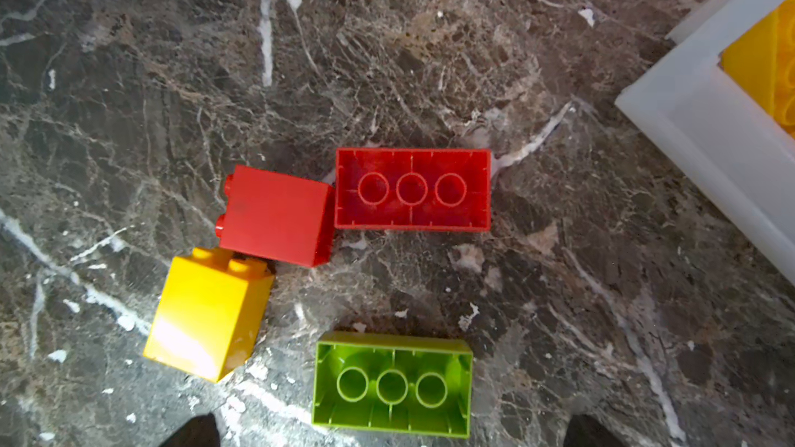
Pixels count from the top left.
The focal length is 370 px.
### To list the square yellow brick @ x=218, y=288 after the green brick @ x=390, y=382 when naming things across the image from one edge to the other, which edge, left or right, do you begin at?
Right.

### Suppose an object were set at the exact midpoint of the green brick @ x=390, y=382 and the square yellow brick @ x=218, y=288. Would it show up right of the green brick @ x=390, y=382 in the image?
No.

